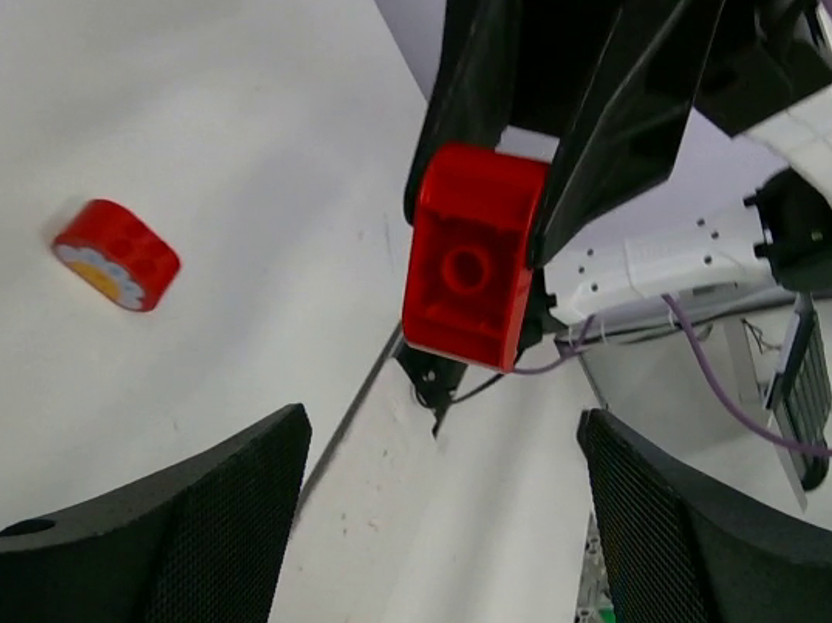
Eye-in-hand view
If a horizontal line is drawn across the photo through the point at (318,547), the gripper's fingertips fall above it.
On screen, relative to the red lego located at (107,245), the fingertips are lower.
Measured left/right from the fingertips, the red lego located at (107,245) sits 19.6 centimeters left.
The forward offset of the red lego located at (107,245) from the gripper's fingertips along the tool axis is 17.0 centimeters.
